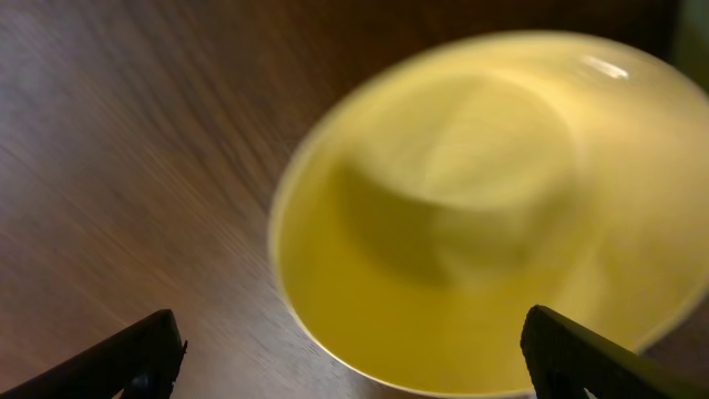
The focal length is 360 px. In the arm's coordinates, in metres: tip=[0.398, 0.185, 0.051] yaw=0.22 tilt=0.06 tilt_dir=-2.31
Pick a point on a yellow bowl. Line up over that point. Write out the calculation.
Yellow bowl: at (493, 190)
Where the gripper would land: (361, 219)
Error right in the picture ≈ 0.050 m
Error up in the picture ≈ 0.014 m
Picture right, in the arm's axes = (cos(yaw), sin(yaw)) = (cos(0.22), sin(0.22)) = (0.976, 0.218)
Picture up, in the arm's axes = (-sin(yaw), cos(yaw)) = (-0.218, 0.976)
Move = error right × picture right + error up × picture up = 0.050 × (0.976, 0.218) + 0.014 × (-0.218, 0.976) = (0.046, 0.025) m
Goal = tip + move = (0.398, 0.185) + (0.046, 0.025) = (0.444, 0.210) m
Length of the move = √(0.046² + 0.025²) = 0.052 m
Lined up already (within 0.02 m)? 0.052 ≥ 0.02, so no
